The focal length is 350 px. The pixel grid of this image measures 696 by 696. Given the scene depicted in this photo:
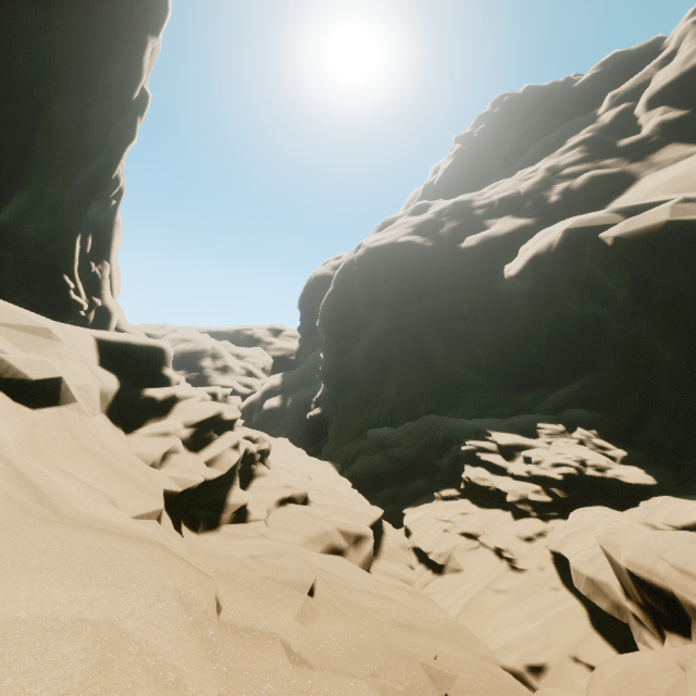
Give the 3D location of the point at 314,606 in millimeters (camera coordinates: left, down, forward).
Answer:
(450, 3505, 4723)

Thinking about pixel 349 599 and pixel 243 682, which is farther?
pixel 349 599

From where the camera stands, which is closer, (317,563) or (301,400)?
(317,563)

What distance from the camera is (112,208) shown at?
19656 mm

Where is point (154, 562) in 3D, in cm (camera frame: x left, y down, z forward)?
(119, 132, 214)

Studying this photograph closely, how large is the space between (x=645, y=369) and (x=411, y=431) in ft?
50.4

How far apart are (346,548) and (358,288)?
40.7 meters

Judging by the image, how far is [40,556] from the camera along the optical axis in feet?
5.98

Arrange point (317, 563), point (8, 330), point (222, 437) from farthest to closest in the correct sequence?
1. point (222, 437)
2. point (317, 563)
3. point (8, 330)

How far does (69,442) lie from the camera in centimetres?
398

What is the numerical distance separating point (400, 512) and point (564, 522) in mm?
8616

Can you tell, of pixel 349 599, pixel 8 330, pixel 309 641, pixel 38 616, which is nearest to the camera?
pixel 38 616

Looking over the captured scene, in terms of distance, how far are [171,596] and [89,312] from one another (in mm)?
23336

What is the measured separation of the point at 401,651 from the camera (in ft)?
13.5

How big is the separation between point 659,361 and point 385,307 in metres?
24.6

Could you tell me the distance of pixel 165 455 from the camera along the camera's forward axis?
584cm

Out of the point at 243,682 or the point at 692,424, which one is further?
the point at 692,424

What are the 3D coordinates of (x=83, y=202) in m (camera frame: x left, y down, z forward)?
(12.38, -6.79, 16.27)

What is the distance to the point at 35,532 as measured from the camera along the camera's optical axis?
83.7 inches

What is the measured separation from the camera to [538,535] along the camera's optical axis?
12852mm

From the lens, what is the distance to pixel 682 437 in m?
14.9

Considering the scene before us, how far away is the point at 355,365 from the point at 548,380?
87.4 ft

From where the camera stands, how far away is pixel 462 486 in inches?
678
